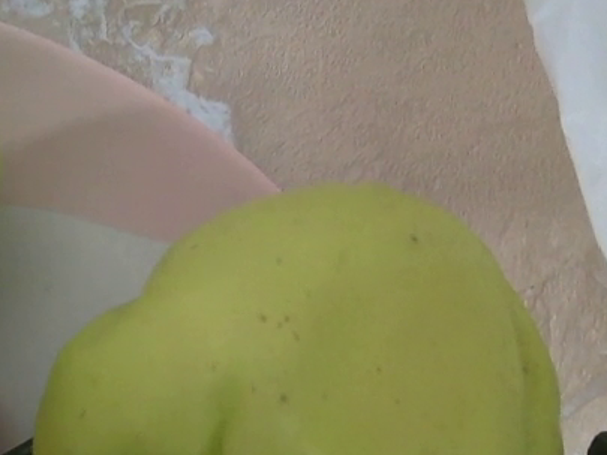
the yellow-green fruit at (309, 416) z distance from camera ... 6 centimeters
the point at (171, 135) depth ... 12 centimeters
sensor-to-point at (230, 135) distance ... 12 centimeters
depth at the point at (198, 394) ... 6 centimeters
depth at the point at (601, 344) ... 13 centimeters
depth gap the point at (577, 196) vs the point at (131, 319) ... 7 centimeters
